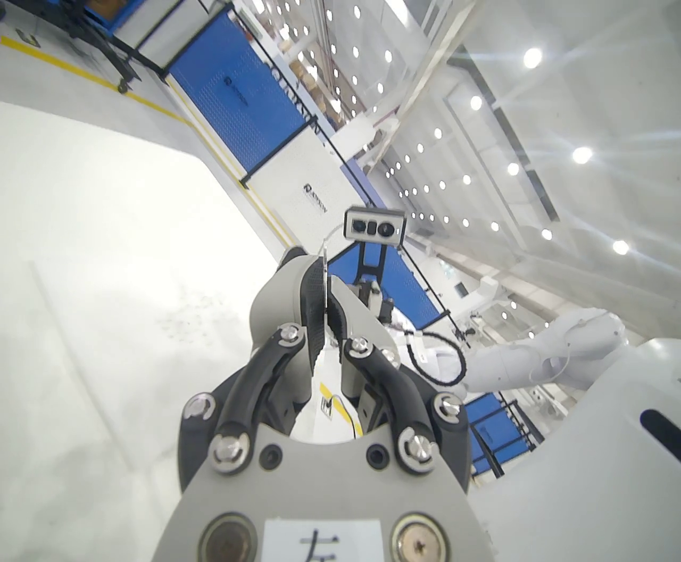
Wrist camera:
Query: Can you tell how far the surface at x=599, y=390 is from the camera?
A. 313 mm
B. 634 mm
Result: A
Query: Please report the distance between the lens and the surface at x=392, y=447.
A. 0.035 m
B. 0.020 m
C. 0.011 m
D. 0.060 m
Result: D
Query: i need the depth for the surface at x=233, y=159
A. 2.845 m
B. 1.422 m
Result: A
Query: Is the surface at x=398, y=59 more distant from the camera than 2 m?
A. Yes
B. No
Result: A
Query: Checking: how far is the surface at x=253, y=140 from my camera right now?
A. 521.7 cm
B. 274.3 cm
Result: B
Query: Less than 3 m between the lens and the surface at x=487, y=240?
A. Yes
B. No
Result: B
